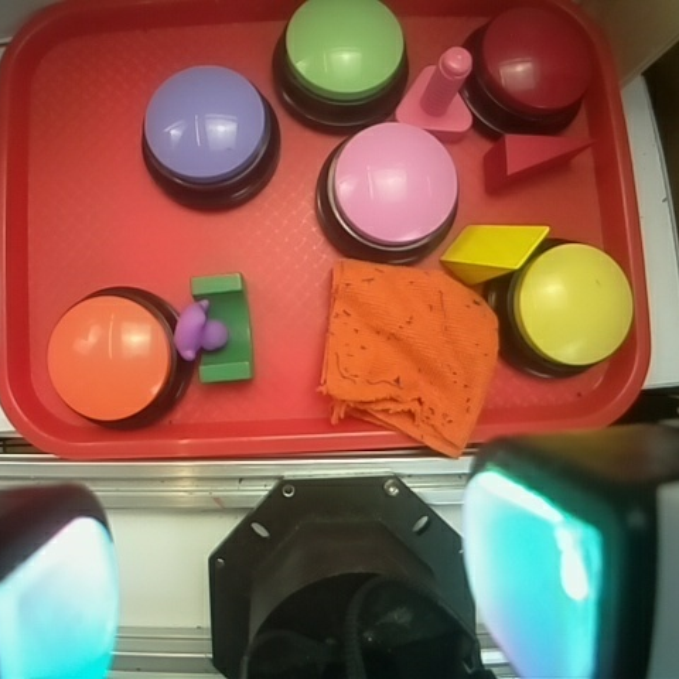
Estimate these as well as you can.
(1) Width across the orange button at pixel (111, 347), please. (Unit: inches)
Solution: 2.7in or so.
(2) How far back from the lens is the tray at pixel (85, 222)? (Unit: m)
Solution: Close to 0.290m.
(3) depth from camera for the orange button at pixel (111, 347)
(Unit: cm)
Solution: 25.5cm or so.
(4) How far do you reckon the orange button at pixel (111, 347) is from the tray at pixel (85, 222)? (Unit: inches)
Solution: Straight line: 3.6in.
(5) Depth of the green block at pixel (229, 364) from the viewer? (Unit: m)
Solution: Depth: 0.261m.
